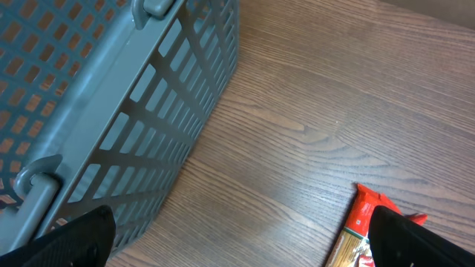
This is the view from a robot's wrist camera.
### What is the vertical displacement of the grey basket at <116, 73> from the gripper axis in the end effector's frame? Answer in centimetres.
Shift 4.7 centimetres up to line up.

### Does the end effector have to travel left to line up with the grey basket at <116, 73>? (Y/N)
Y

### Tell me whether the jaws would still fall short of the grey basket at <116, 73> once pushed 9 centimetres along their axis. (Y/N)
N

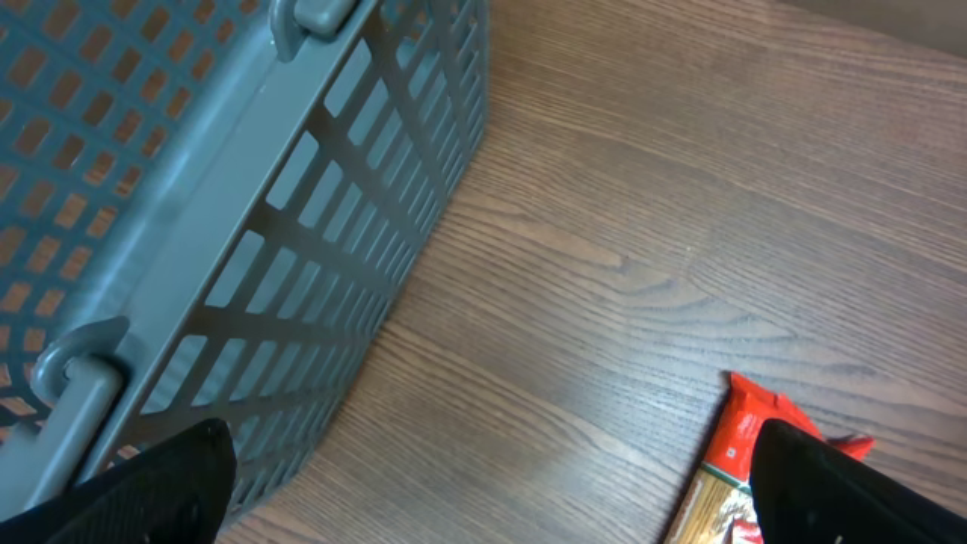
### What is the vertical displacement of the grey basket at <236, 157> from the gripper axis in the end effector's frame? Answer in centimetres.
Shift 4.1 centimetres up to line up.

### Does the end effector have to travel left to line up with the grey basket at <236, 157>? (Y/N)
Y

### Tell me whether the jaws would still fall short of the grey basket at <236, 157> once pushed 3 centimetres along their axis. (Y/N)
Y

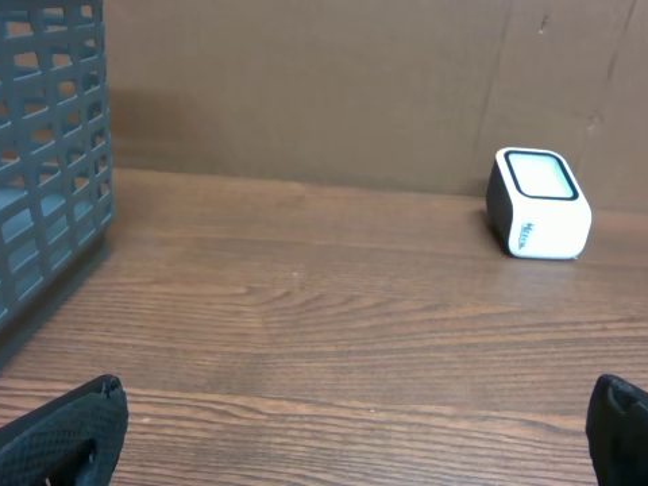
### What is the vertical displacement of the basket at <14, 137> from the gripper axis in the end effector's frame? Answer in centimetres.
Shift 1.5 centimetres up to line up.

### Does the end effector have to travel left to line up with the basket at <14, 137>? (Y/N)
Y

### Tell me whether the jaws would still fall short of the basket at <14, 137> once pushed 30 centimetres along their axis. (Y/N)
N

